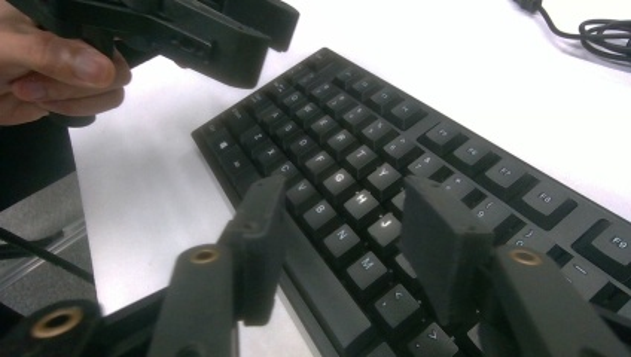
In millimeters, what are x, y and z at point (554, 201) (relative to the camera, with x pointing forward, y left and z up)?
(136, -101, -10)

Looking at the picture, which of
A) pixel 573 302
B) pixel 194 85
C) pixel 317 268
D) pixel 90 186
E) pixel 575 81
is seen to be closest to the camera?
pixel 573 302

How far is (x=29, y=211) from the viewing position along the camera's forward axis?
1.254 meters

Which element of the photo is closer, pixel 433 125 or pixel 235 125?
pixel 433 125

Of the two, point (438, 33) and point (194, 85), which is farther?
point (194, 85)

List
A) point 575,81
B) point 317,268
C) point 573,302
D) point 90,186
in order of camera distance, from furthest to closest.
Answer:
point 90,186, point 575,81, point 317,268, point 573,302

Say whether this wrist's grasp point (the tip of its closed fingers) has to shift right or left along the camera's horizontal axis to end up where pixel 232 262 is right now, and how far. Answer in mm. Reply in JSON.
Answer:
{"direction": "left", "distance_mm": 26}

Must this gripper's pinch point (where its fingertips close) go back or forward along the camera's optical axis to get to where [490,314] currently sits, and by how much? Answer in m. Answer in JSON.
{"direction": "back", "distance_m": 0.045}

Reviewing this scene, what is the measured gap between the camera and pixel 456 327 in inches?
4.70

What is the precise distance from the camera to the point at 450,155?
165mm

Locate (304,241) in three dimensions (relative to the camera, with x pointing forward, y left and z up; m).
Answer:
(0.159, 0.005, -0.031)

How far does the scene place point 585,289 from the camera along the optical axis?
0.375 ft

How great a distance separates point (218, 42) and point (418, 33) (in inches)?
8.31

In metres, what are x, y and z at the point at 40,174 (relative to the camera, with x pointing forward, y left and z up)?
(1.128, 0.964, 0.013)

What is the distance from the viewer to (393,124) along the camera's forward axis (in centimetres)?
19.2

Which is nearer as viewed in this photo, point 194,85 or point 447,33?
point 447,33

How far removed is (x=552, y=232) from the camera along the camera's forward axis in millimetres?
131

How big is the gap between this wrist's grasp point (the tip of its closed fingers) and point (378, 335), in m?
0.059

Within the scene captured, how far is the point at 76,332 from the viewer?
5.3 cm

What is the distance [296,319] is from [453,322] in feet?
0.315

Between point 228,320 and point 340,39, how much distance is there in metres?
0.295

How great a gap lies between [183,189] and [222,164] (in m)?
0.042

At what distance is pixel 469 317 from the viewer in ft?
0.246

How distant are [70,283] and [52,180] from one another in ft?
1.326

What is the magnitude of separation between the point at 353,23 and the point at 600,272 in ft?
0.912

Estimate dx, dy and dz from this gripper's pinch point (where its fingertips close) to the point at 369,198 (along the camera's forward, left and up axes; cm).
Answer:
(4.9, -1.8, -0.3)

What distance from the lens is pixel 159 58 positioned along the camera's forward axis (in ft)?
1.195
